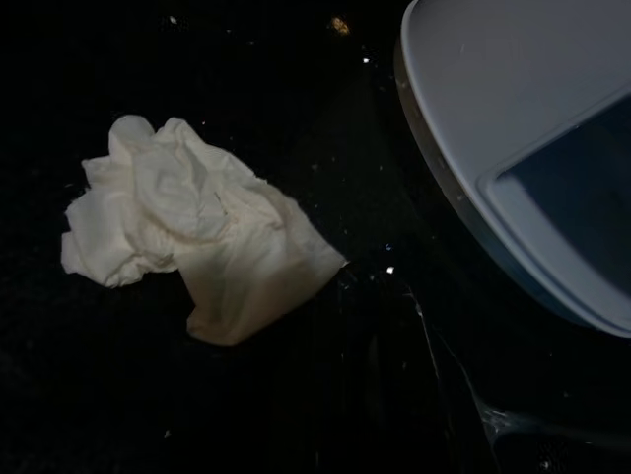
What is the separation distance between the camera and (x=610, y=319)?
16.6cm

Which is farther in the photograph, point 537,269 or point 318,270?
point 537,269

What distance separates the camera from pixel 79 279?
0.115 meters

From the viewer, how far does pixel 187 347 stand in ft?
0.381

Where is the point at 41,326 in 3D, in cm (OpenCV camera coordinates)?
(-7.6, 2.5, 10.8)

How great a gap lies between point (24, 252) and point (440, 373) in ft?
0.371

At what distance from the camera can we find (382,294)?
83mm

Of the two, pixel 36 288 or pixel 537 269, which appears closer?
pixel 36 288

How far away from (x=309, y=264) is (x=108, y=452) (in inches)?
2.72

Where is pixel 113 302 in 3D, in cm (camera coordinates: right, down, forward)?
(-5.9, 2.0, 11.5)

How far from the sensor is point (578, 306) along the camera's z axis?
0.164 m

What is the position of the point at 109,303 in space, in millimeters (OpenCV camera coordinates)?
(-60, 20, 115)

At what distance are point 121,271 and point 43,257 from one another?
0.023 m

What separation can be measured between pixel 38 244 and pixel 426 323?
108 mm

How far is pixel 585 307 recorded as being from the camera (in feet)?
0.537

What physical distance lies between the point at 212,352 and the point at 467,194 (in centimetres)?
11.5

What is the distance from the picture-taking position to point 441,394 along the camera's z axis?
7.0 centimetres

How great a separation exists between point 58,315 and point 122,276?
0.020 meters

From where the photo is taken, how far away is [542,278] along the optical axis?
0.162 metres

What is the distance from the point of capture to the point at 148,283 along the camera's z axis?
0.117m
